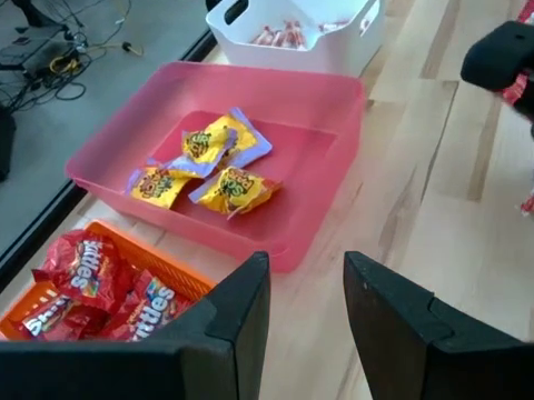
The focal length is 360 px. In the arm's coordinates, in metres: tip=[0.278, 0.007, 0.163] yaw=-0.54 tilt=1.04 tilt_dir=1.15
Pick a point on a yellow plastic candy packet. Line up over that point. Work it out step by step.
Yellow plastic candy packet: pixel (235, 190)
Where the gripper would land: (343, 390)
Gap right in the picture: about -0.075 m
Gap up in the picture: about 0.159 m
Picture right, in the arm's axes = (cos(yaw), sin(yaw)) = (cos(-0.54), sin(-0.54)) = (0.858, -0.514)
Picture up, in the arm's axes = (-sin(yaw), cos(yaw)) = (0.514, 0.858)
Move = gap right * picture right + gap up * picture up = -0.075 * (0.858, -0.514) + 0.159 * (0.514, 0.858) = (0.017, 0.175) m
Target = tip + move = (0.278, 0.007) + (0.017, 0.175) = (0.295, 0.182) m
Length of the move = sqrt(0.017^2 + 0.175^2) = 0.176 m
Lined up already (within 0.02 m)? 0.176 >= 0.02, so no
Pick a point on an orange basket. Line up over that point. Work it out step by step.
Orange basket: pixel (144, 256)
Where the gripper would land: (343, 390)
Gap right in the picture: about -0.145 m
Gap up in the picture: about 0.096 m
Picture right, in the arm's axes = (cos(yaw), sin(yaw)) = (cos(-0.54), sin(-0.54)) = (0.858, -0.514)
Picture up, in the arm's axes = (-sin(yaw), cos(yaw)) = (0.514, 0.858)
Move = gap right * picture right + gap up * picture up = -0.145 * (0.858, -0.514) + 0.096 * (0.514, 0.858) = (-0.075, 0.157) m
Target = tip + move = (0.278, 0.007) + (-0.075, 0.157) = (0.203, 0.164) m
Length of the move = sqrt((-0.075)^2 + 0.157^2) = 0.174 m
Lined up already (within 0.02 m)? 0.174 >= 0.02, so no
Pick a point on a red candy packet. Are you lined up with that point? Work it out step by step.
Red candy packet: pixel (87, 270)
Where the gripper would land: (343, 390)
Gap right in the picture: about -0.175 m
Gap up in the picture: about 0.076 m
Picture right, in the arm's axes = (cos(yaw), sin(yaw)) = (cos(-0.54), sin(-0.54)) = (0.858, -0.514)
Picture up, in the arm's axes = (-sin(yaw), cos(yaw)) = (0.514, 0.858)
Move = gap right * picture right + gap up * picture up = -0.175 * (0.858, -0.514) + 0.076 * (0.514, 0.858) = (-0.111, 0.155) m
Target = tip + move = (0.278, 0.007) + (-0.111, 0.155) = (0.167, 0.162) m
Length of the move = sqrt((-0.111)^2 + 0.155^2) = 0.191 m
Lined up (within 0.02 m)? 0.191 >= 0.02, so no
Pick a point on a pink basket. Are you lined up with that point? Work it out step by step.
Pink basket: pixel (302, 106)
Where the gripper would land: (343, 390)
Gap right in the picture: about -0.009 m
Gap up in the picture: about 0.265 m
Picture right, in the arm's axes = (cos(yaw), sin(yaw)) = (cos(-0.54), sin(-0.54)) = (0.858, -0.514)
Picture up, in the arm's axes = (-sin(yaw), cos(yaw)) = (0.514, 0.858)
Move = gap right * picture right + gap up * picture up = -0.009 * (0.858, -0.514) + 0.265 * (0.514, 0.858) = (0.128, 0.232) m
Target = tip + move = (0.278, 0.007) + (0.128, 0.232) = (0.406, 0.239) m
Length of the move = sqrt(0.128^2 + 0.232^2) = 0.265 m
Lined up (within 0.02 m)? 0.265 >= 0.02, so no
